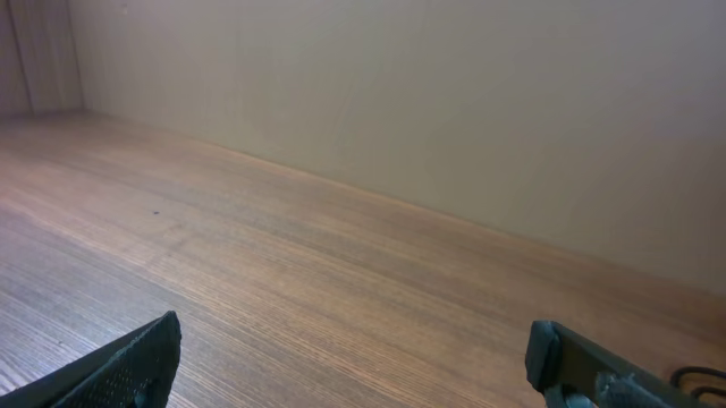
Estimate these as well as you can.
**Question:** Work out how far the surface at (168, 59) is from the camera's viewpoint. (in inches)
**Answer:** roughly 30.3 inches

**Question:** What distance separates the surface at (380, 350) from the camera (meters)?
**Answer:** roughly 0.339 meters

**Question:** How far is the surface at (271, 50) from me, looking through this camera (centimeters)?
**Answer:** roughly 66.8 centimeters

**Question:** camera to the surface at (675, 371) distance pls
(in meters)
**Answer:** roughly 0.369 meters

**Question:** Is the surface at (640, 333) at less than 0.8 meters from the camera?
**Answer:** yes

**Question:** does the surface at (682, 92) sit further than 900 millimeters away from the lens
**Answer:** no

